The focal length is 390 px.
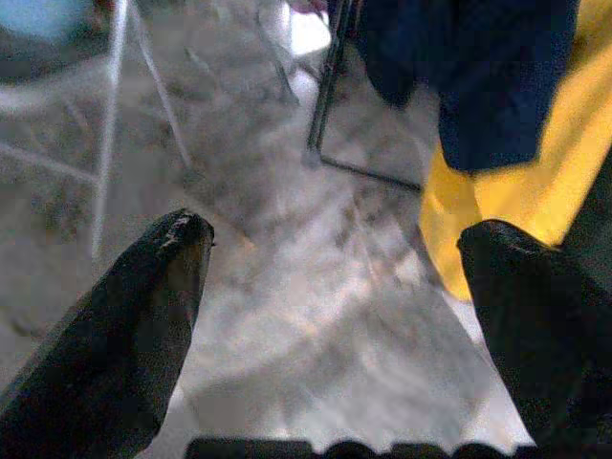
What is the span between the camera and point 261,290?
817mm

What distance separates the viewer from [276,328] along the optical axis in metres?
0.765

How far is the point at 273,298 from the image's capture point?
808 mm

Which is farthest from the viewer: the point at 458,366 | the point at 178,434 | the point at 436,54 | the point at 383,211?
the point at 383,211

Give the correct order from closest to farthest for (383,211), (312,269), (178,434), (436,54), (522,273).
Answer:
(522,273), (436,54), (178,434), (312,269), (383,211)

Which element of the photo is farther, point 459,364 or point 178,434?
point 459,364

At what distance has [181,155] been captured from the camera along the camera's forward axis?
1081 millimetres

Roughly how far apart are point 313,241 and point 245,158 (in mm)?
351

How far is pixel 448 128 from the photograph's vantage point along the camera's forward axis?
52.2cm

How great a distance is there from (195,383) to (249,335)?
0.419ft

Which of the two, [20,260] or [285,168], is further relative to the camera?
[285,168]

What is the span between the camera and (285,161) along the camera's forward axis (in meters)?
1.109

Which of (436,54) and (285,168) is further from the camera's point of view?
(285,168)

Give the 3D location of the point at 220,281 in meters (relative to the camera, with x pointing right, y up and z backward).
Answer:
(-0.184, -0.114, -0.822)

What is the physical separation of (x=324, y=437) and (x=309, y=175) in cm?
65.6

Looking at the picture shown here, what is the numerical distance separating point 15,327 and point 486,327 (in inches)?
35.47

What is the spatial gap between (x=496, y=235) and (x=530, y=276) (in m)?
0.019

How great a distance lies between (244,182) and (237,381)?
52.2 cm

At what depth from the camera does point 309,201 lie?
100.4cm

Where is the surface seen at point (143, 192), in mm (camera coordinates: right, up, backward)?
(-409, 87, -968)

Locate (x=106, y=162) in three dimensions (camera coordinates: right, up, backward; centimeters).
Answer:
(-40.5, 13.2, -77.9)

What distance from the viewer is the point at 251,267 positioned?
853mm

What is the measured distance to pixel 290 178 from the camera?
1.058 meters
